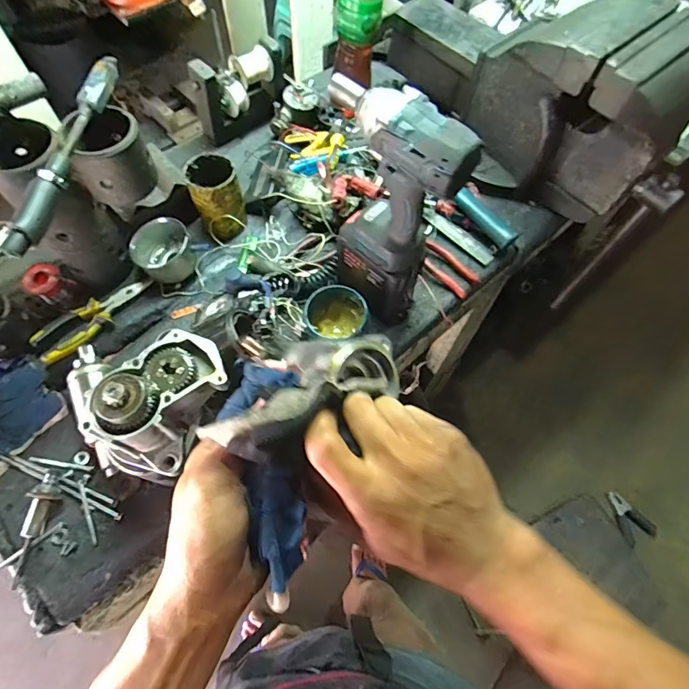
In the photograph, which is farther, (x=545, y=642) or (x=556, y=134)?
(x=556, y=134)

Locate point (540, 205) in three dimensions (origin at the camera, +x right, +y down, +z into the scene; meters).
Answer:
(0.365, -0.258, 0.786)

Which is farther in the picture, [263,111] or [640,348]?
[640,348]

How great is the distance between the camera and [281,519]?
0.849ft

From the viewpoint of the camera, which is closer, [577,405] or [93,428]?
[93,428]

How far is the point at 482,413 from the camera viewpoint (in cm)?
153.8

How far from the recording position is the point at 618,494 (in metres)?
1.397

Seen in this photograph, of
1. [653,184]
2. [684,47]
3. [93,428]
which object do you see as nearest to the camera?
[93,428]

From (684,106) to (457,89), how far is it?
14.13 inches

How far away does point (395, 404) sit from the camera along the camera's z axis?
0.280 m

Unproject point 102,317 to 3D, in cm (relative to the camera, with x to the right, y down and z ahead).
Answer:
(-36.1, -4.0, 62.9)

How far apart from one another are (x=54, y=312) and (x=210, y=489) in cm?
57.8

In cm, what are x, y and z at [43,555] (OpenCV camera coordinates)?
(-36.6, 25.7, 51.4)

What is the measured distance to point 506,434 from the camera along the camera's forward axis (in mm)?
1510

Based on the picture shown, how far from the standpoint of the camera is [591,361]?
1614mm

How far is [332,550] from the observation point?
1.244 m

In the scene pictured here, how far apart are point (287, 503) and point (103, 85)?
54.1 centimetres

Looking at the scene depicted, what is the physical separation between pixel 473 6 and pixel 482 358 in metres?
1.034

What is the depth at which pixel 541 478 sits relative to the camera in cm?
144.6

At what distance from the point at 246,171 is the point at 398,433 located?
0.716 metres

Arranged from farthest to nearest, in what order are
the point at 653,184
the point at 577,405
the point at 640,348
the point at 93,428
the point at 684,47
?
the point at 640,348 > the point at 577,405 > the point at 653,184 > the point at 684,47 > the point at 93,428

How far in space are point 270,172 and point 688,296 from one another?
1796 millimetres

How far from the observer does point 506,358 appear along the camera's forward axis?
5.005 feet
